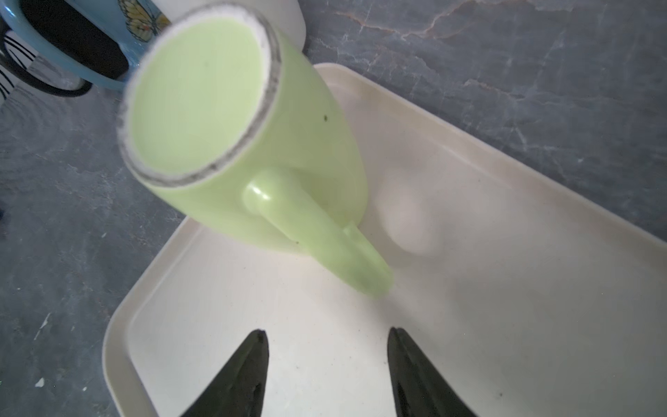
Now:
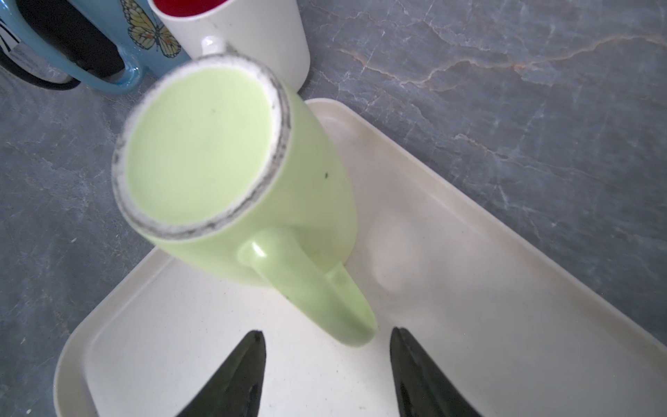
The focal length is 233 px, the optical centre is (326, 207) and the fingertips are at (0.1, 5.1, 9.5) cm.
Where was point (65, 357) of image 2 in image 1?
[109, 337]
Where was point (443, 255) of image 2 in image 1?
[461, 208]
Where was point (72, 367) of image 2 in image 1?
[116, 347]
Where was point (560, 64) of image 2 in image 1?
out of view
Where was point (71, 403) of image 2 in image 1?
[119, 378]
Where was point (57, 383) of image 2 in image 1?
[105, 361]
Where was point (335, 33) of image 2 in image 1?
out of view
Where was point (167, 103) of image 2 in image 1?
[162, 63]
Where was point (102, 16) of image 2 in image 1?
[99, 12]
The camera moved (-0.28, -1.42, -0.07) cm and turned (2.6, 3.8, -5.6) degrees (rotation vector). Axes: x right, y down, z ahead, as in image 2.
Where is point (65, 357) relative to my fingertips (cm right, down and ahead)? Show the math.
Same point in image 1: (109, 337)
Lens distortion: small
With the camera's turn undone = (109, 337) rotated by (-2.6, -3.8, 5.6) degrees = (58, 336)
Disparity in y = 336 − 357 = -21 px
Pixels from centre = 336 − 207 = 129 px
Depth = (focal length × move down − pixels from centre × move ahead) ÷ disparity = (233 × (-1.42) − 129 × (-0.07)) ÷ (-21) = (-330.86 − (-9.03)) ÷ (-21) = -321.83 ÷ (-21) = 15.3 cm
Right of the camera ≈ -17.2 cm
Down from the camera ≈ 9.2 cm
From the fingertips = (right, down, depth) − fingertips = (-17.2, 9.2, 15.3) − (0.1, 5.1, 9.5) = (-17.3, 4.1, 5.8) cm
Between the fingers? no
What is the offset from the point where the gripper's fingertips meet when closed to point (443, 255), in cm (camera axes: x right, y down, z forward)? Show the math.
Same point in image 1: (461, 208)
Lens distortion: small, but non-square pixels can throw off triangulation
Depth ≈ 14.3 cm
Right of the camera = (x − centre x) × depth ÷ focal length = (443 − 326) × 14.3 ÷ 233 = 7.2 cm
Down from the camera = (y − centre y) × depth ÷ focal length = (255 − 207) × 14.3 ÷ 233 = 2.9 cm
From the fingertips = (right, down, depth) − fingertips = (7.2, 2.9, 14.3) − (0.1, 5.1, 9.5) = (7.1, -2.2, 4.8) cm
Between the fingers? no
